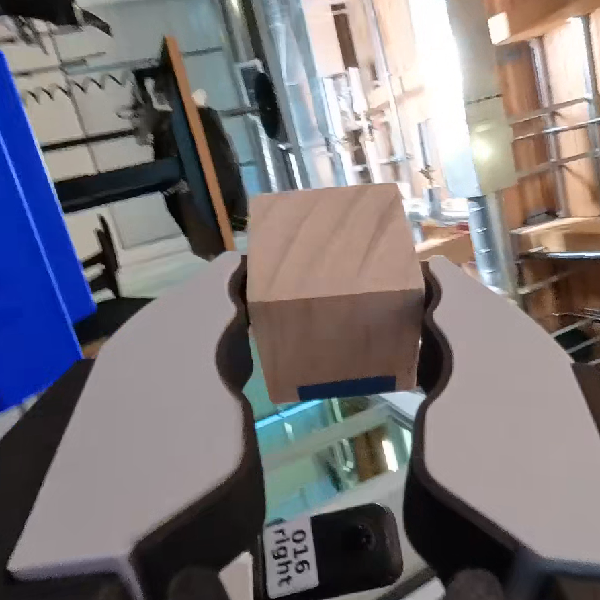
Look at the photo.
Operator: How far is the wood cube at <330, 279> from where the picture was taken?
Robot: 0.115 meters
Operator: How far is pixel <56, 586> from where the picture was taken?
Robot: 0.063 meters
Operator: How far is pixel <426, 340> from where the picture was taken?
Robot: 0.102 meters
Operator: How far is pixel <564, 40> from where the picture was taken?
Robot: 3.000 meters
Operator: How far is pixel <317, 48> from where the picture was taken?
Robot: 4.804 meters
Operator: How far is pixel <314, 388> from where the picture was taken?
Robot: 0.135 meters
